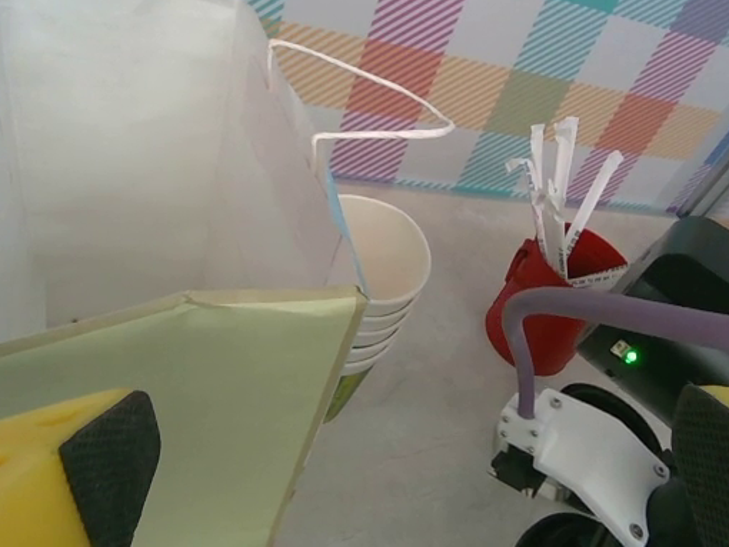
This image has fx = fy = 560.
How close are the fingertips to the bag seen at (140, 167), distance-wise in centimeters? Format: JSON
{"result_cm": 31.1}
